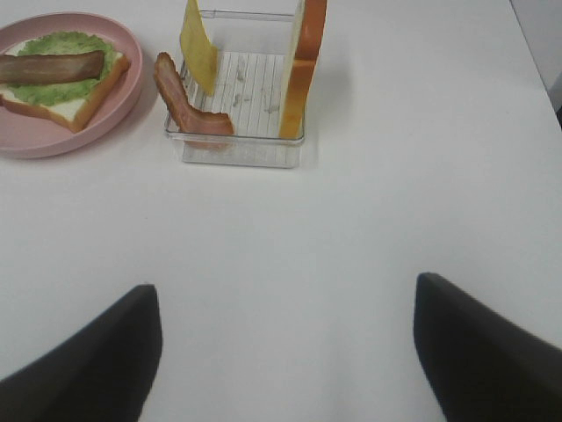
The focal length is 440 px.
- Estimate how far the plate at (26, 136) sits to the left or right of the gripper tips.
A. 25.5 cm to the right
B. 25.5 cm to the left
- B.
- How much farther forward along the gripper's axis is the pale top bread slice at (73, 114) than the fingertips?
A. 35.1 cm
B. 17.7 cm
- A.
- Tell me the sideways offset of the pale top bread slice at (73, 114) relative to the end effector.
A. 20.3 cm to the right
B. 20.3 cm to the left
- B.
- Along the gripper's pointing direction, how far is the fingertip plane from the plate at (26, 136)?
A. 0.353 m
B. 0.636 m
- A.
